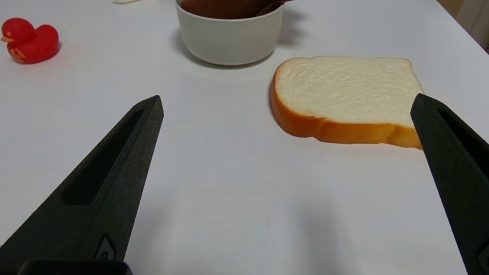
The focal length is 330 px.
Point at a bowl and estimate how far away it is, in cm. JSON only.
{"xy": [229, 39], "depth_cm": 31.1}
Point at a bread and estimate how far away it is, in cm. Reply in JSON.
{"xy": [344, 98], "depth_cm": 27.4}
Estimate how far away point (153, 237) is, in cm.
20.1
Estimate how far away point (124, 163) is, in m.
0.091
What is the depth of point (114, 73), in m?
0.332
